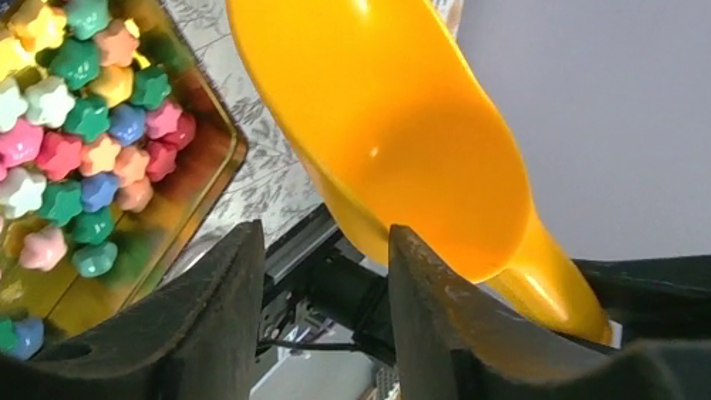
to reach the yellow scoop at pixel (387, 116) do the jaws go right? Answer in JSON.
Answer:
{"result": true}
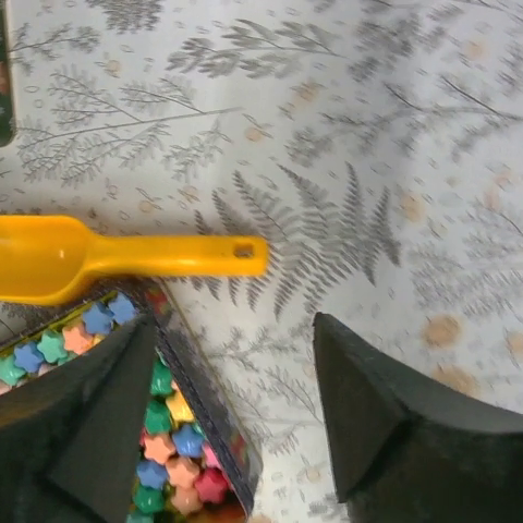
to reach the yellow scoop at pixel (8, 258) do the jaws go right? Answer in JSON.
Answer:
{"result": false}
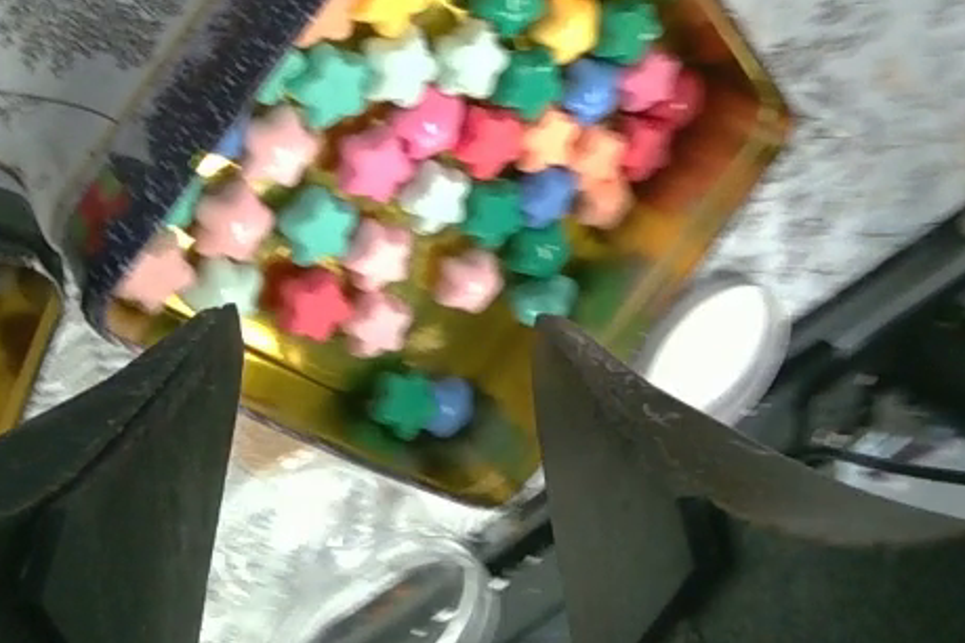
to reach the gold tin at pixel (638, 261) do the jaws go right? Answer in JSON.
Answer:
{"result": true}
